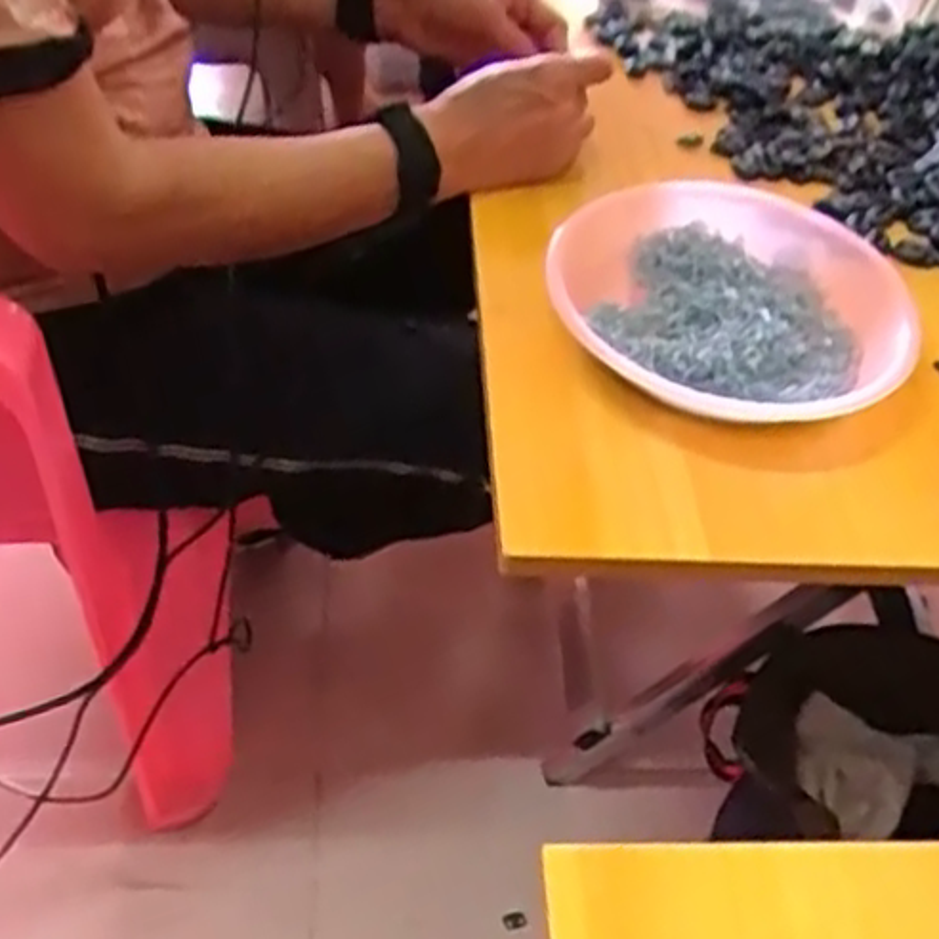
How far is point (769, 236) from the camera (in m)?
0.635
